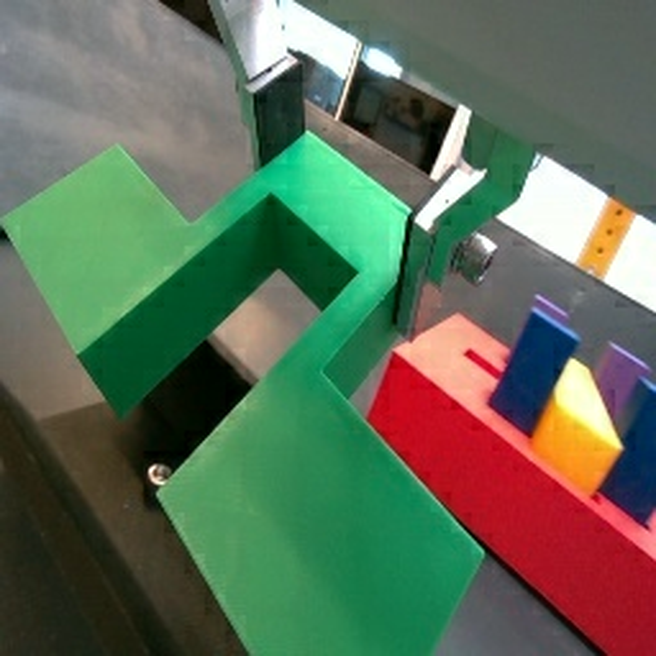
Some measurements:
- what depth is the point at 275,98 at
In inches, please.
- 5.6 inches
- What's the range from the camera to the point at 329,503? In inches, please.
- 3.6 inches
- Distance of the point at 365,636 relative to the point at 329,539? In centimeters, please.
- 1.6 centimeters
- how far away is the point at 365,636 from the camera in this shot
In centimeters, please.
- 8.1 centimeters
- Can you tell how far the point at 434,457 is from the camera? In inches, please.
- 10.2 inches
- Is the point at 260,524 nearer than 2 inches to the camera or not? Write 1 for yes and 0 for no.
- 0
